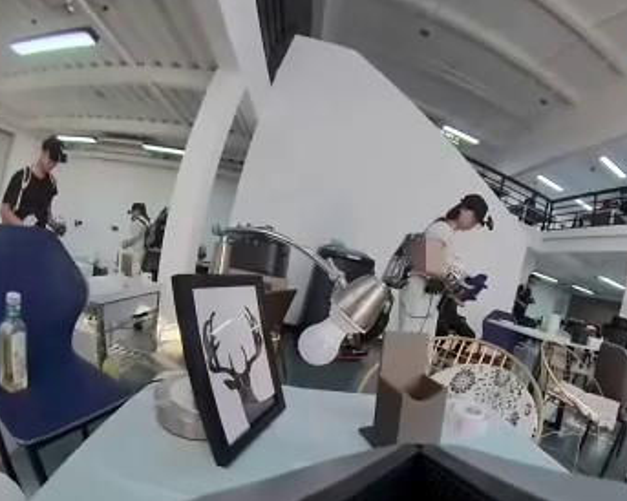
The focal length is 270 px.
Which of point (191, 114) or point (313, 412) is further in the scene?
point (191, 114)

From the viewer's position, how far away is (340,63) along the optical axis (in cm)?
317.8

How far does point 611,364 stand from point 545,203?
475.0cm

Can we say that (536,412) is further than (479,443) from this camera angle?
Yes

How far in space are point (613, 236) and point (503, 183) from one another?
87.50 inches

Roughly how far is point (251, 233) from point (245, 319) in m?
0.107

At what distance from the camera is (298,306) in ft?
9.267

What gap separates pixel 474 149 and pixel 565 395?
610.3 centimetres

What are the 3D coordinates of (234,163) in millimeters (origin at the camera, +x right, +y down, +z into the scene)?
(-1217, -1316, 4446)

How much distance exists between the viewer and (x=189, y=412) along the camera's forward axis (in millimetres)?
312

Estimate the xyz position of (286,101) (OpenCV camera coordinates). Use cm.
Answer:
(-37.1, -165.0, 313.5)

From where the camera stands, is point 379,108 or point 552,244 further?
point 552,244

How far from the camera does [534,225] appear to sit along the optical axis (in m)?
4.197

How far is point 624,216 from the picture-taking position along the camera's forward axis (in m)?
2.763

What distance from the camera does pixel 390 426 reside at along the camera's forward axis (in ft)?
0.899

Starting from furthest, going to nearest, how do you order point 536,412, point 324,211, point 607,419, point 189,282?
1. point 324,211
2. point 607,419
3. point 536,412
4. point 189,282

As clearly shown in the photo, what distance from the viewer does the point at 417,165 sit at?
308.8 cm

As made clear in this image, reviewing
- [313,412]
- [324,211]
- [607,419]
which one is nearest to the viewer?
[313,412]

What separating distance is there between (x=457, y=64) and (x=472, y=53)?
376 mm

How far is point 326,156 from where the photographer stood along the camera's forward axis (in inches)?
120.72

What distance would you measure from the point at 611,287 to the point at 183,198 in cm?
672.4

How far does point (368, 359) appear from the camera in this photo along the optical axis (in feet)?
8.152

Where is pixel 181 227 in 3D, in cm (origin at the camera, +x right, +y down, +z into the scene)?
(-105.6, -20.1, 232.5)
